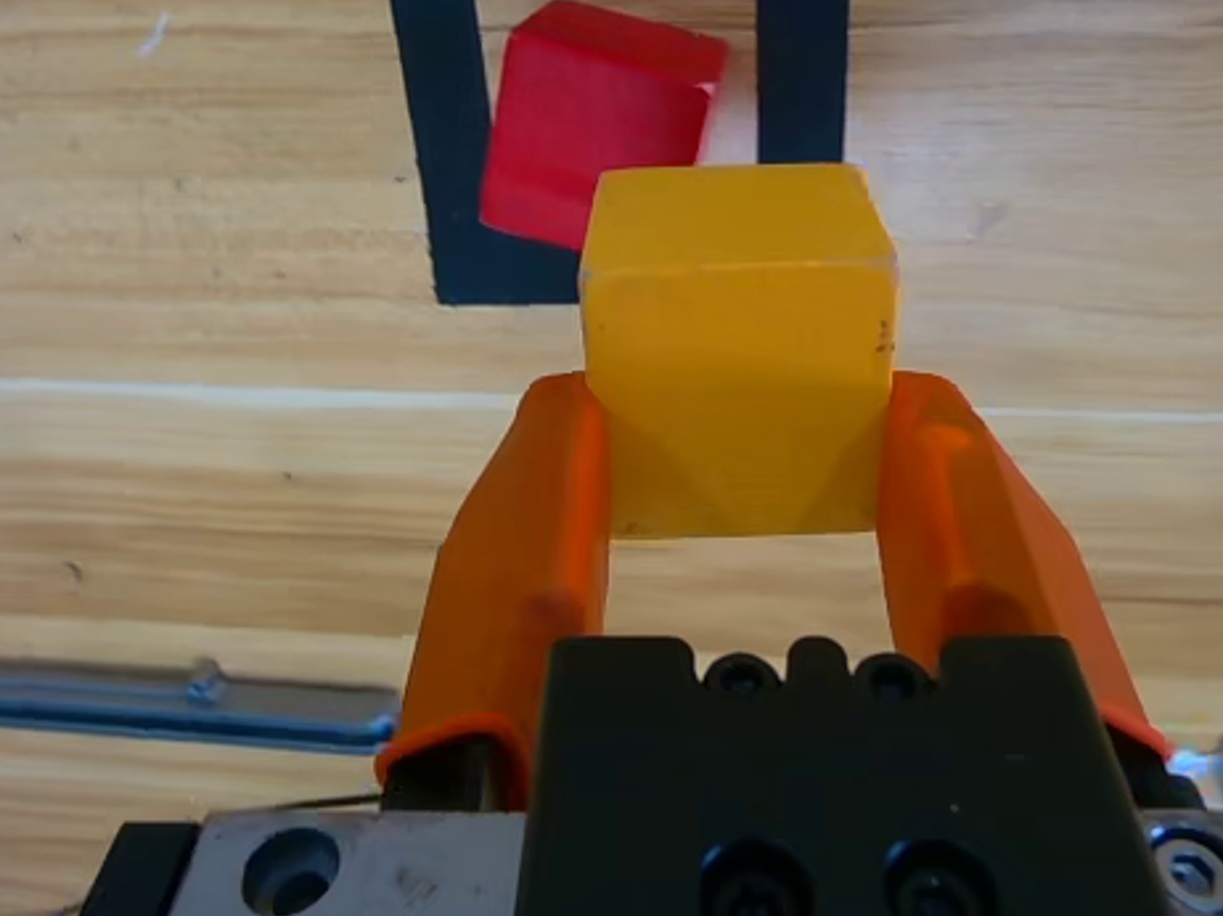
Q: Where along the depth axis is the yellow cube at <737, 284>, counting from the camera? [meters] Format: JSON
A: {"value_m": 0.126}
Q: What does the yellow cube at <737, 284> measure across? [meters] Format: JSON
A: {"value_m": 0.038}
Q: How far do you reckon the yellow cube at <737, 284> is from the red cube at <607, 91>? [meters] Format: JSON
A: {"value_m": 0.081}
